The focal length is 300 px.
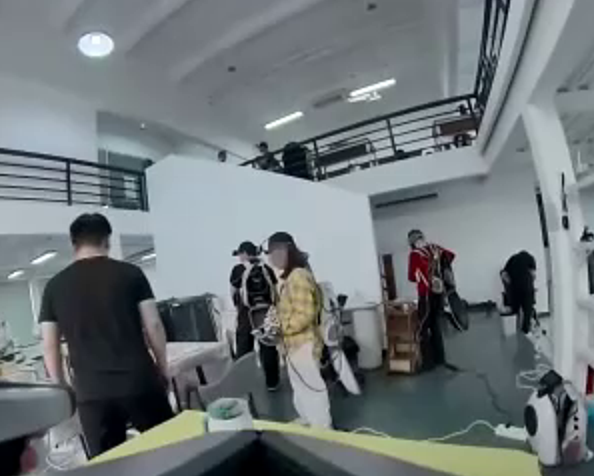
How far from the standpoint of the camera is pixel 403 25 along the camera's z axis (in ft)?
19.67

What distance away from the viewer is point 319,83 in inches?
312.53

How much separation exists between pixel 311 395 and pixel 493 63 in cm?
474.1

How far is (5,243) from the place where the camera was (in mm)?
3717

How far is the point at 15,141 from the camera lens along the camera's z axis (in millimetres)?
3590

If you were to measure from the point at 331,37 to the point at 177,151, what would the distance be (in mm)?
4909

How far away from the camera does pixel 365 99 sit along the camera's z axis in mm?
8231

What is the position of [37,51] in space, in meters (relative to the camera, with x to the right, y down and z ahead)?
(-4.472, -3.584, 3.908)

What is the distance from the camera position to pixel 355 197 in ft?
12.74

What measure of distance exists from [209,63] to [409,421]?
7.63 metres

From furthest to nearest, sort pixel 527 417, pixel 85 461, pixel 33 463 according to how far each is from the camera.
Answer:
1. pixel 85 461
2. pixel 527 417
3. pixel 33 463

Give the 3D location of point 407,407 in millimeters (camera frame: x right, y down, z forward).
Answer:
(947, 1367, 2203)

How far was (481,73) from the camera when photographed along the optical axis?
4096mm

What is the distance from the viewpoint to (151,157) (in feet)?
24.26

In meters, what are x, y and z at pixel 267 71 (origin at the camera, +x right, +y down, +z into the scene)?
(-0.668, -4.156, 7.127)

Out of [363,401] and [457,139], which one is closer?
[363,401]

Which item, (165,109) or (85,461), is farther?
(165,109)

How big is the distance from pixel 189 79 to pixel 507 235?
25.347 ft

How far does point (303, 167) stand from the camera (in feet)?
20.54

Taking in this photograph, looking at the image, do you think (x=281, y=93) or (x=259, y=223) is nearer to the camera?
(x=259, y=223)

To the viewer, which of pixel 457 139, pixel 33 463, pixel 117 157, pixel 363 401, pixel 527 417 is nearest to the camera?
pixel 33 463

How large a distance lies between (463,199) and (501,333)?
106.75 inches

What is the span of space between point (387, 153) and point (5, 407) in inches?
249.23
